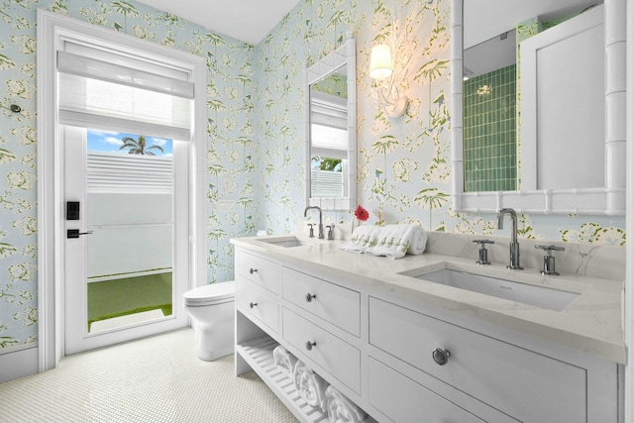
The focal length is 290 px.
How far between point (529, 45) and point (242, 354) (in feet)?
7.02

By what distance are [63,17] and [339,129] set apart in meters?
2.07

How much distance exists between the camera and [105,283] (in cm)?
236

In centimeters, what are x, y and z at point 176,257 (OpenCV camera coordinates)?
(-125, 41, 263)

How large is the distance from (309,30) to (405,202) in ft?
5.11

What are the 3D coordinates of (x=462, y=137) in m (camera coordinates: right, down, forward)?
(0.63, -0.32, 1.28)

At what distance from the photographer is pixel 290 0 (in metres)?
2.29

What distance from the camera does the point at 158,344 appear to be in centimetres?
237

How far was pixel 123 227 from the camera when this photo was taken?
2418mm

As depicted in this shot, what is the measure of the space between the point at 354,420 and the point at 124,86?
108 inches

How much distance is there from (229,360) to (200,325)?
33cm

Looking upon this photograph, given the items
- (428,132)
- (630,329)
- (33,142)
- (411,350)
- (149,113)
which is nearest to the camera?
(630,329)

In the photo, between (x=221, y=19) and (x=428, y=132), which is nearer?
(x=428, y=132)

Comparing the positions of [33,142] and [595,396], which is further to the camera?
[33,142]

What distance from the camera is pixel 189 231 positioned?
2.69 meters

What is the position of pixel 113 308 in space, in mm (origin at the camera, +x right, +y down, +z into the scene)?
(-1659, 791, 2404)

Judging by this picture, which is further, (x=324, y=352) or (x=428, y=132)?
(x=428, y=132)

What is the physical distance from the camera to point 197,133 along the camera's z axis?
259 centimetres

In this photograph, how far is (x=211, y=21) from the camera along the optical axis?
254 centimetres

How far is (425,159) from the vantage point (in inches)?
56.4

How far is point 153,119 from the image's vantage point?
2488mm

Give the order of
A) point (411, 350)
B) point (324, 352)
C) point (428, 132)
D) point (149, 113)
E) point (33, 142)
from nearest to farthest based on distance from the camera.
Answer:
point (411, 350) < point (324, 352) < point (428, 132) < point (33, 142) < point (149, 113)

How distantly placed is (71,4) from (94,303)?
221cm
